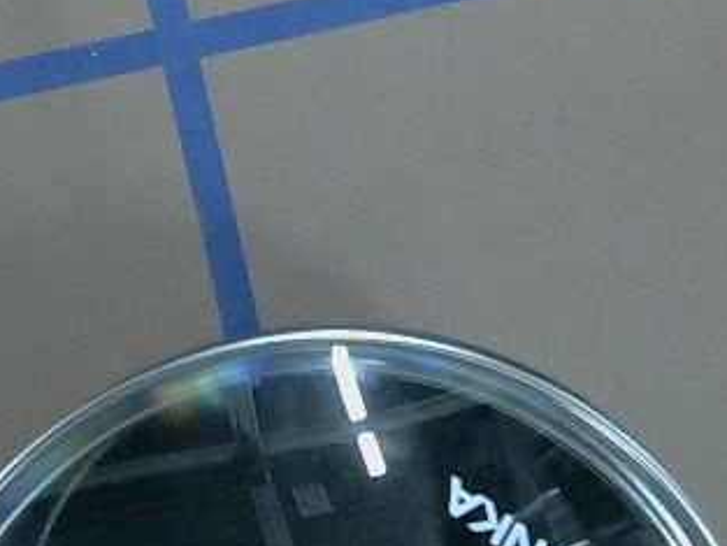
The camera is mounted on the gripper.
depth to the spot at pixel x=73, y=184 (centimeters)	28.5
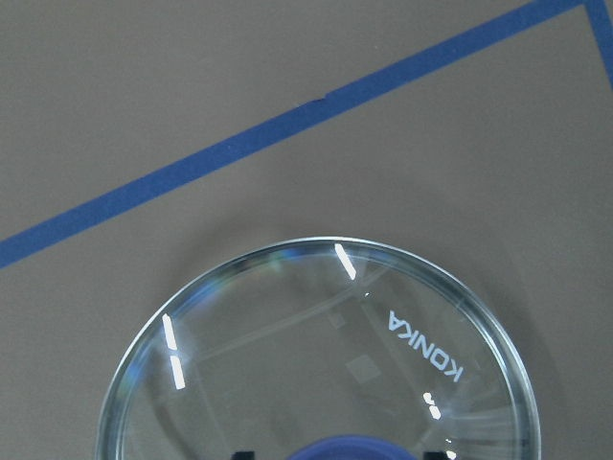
depth to the spot at pixel x=559, y=200 (centimeters)	21.4
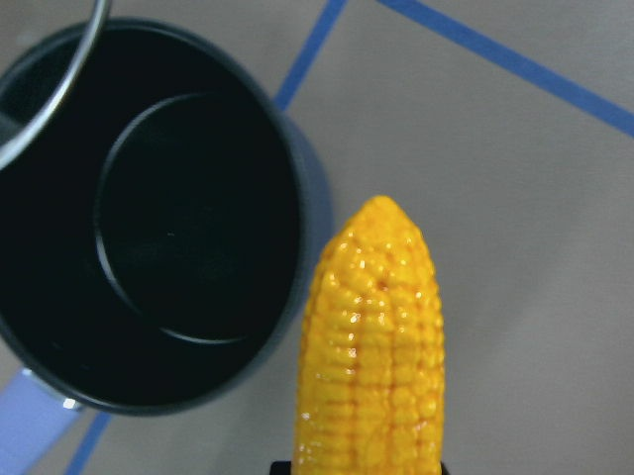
depth to the spot at pixel x=540, y=379 (centimeters)	24.7
